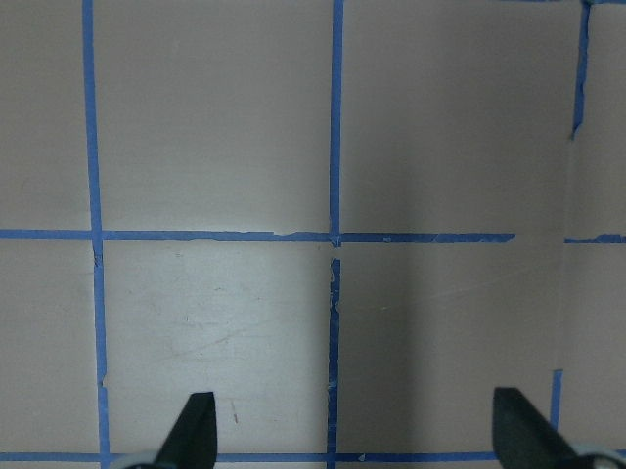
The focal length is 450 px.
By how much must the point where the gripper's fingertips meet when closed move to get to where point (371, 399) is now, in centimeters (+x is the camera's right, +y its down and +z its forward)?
(4.7, 11.6, 32.4)

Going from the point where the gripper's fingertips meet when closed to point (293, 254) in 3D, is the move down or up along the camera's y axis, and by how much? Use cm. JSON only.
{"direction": "up", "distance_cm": 3.9}

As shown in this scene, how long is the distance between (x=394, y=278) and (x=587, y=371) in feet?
0.769

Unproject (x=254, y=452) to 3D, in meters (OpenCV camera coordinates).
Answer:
(-0.065, 0.233, 0.487)

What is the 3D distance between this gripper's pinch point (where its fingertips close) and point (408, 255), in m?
0.322

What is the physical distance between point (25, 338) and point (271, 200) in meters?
0.292

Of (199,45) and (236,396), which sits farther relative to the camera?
(236,396)

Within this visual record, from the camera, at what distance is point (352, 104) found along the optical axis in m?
0.451

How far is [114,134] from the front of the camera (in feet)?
1.471

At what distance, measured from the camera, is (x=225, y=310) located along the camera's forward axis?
0.470m

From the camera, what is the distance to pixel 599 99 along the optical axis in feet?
1.497

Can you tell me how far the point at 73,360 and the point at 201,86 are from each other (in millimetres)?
310

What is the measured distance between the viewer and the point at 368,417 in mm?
486

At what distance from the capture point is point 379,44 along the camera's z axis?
44.6 centimetres

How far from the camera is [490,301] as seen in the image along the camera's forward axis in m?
0.476

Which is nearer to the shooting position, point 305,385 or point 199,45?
point 199,45

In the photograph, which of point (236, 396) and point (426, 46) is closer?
point (426, 46)

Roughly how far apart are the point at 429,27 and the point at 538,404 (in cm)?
41.0

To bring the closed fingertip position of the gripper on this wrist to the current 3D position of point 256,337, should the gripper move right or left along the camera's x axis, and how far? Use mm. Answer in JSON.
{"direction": "left", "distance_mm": 74}

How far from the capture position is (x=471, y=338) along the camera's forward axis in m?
0.480

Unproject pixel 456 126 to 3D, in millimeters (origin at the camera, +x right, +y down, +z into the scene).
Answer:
(141, -111, 456)

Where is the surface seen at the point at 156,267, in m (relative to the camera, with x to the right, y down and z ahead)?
(-0.163, 0.032, 0.463)

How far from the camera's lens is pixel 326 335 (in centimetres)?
47.5

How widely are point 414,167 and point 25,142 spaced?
387 millimetres

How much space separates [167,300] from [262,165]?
170 millimetres
